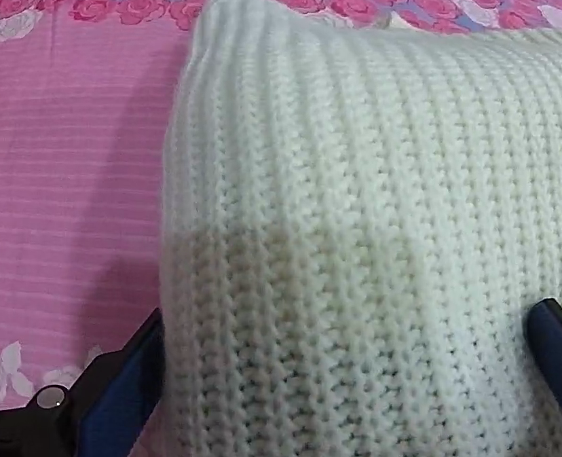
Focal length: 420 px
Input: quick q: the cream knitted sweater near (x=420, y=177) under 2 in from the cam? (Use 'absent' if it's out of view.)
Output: No
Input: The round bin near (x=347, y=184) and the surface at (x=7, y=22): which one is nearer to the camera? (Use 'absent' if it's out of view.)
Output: absent
